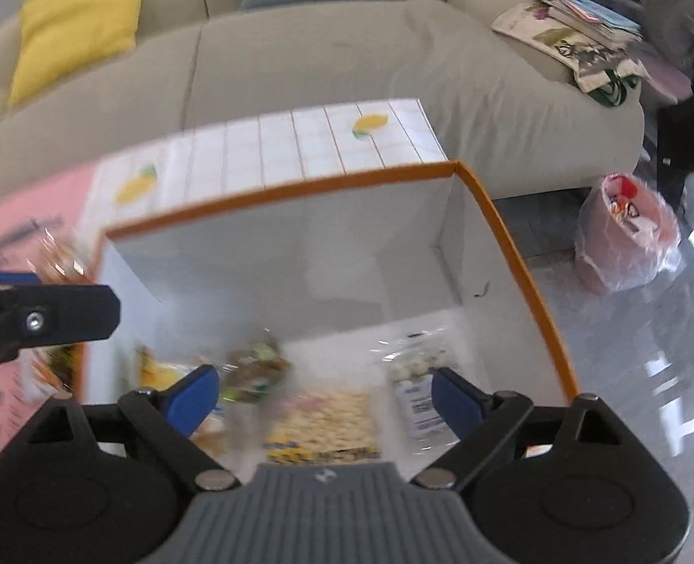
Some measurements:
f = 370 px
Guess how far the spot at (73, 62) is from the lens.
660 mm

For this image, determine the depth of the pale bean pack at (326, 419).
267 mm

What depth would a depth sensor at the camera report for the pink bin bag at (626, 236)?
606 mm

Report the depth value at the brown pack at (257, 370).
257 mm

What distance is the spot at (557, 457) from the camera at?
58 mm

